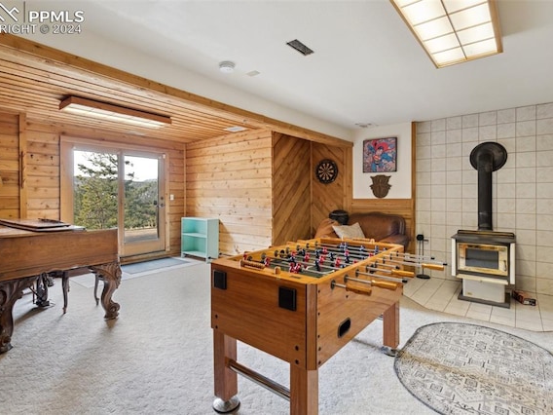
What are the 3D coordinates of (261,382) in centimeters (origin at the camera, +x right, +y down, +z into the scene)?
(-8, 95, 164)

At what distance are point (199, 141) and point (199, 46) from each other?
3967mm

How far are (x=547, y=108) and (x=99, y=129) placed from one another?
6.45m

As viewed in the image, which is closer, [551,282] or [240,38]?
[240,38]

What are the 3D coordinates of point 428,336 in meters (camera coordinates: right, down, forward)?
(1.32, 1.12, 2.62)

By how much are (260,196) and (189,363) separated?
10.5ft

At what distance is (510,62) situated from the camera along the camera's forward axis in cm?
259

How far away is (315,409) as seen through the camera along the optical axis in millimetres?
1425

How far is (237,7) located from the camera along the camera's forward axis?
1.80 meters

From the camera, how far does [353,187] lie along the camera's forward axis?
207 inches

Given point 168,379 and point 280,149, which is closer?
point 168,379

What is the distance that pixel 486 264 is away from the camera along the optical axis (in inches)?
139

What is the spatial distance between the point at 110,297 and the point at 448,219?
4.50m

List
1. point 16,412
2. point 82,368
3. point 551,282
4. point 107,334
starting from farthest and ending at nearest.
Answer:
point 551,282 > point 107,334 > point 82,368 > point 16,412

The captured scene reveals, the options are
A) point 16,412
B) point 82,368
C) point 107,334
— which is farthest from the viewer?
point 107,334

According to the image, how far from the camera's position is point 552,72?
2819 millimetres

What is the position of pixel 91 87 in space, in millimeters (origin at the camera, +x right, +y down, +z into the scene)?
(-1913, -1240, 3082)

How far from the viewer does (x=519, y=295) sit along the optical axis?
11.6 ft

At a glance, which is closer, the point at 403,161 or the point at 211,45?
the point at 211,45

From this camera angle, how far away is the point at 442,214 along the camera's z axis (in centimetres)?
453

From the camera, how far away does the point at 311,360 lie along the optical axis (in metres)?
1.35

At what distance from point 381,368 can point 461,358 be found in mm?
660

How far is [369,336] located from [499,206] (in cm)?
289
